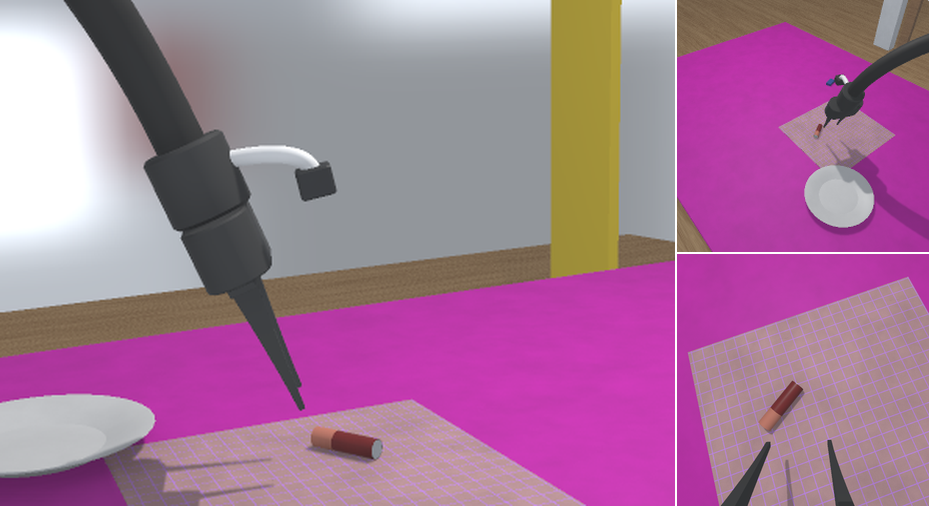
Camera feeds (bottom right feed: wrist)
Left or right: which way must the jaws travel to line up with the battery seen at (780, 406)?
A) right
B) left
B) left
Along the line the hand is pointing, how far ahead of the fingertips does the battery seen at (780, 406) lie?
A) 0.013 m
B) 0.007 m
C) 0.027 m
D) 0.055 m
D) 0.055 m
